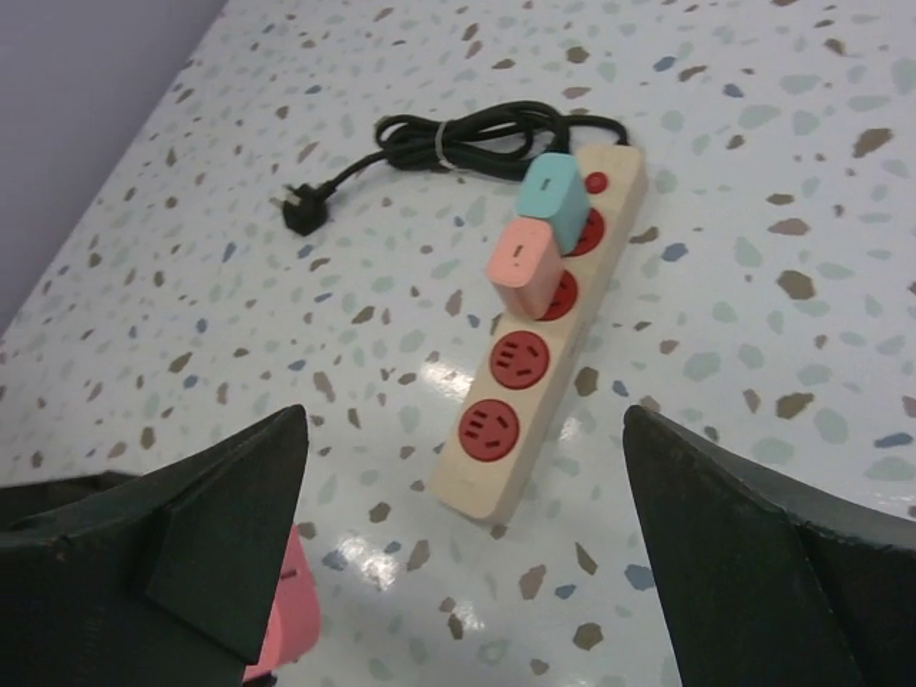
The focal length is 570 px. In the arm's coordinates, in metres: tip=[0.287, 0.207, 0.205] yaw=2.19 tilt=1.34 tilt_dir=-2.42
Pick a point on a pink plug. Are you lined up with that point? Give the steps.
Pink plug: pixel (525, 264)
Where the gripper would land if lowered straight down: (605, 522)
Offset right in the image ~ -0.014 m
Offset up in the image ~ 0.123 m
Image right, in the arm's axes = (cos(yaw), sin(yaw)) = (cos(2.19), sin(2.19)) = (-0.580, 0.814)
Image up, in the arm's axes = (-sin(yaw), cos(yaw)) = (-0.814, -0.580)
Move = offset right * image right + offset up * image up = -0.014 * (-0.580, 0.814) + 0.123 * (-0.814, -0.580) = (-0.092, -0.083) m
New position = tip + move = (0.287, 0.207) + (-0.092, -0.083) = (0.195, 0.124) m
Length of the move = sqrt((-0.092)**2 + (-0.083)**2) = 0.124 m
Lined up (within 0.02 m)? 0.124 >= 0.02, so no
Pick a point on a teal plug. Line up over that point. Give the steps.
Teal plug: pixel (551, 196)
Where the gripper would land if lowered straight down: (605, 522)
Offset right in the image ~ 0.003 m
Offset up in the image ~ 0.163 m
Image right, in the arm's axes = (cos(yaw), sin(yaw)) = (cos(2.19), sin(2.19)) = (-0.580, 0.814)
Image up, in the arm's axes = (-sin(yaw), cos(yaw)) = (-0.814, -0.580)
Move = offset right * image right + offset up * image up = 0.003 * (-0.580, 0.814) + 0.163 * (-0.814, -0.580) = (-0.134, -0.092) m
New position = tip + move = (0.287, 0.207) + (-0.134, -0.092) = (0.153, 0.115) m
Length of the move = sqrt((-0.134)**2 + (-0.092)**2) = 0.163 m
Lined up before the move (within 0.02 m)? 0.163 >= 0.02, so no
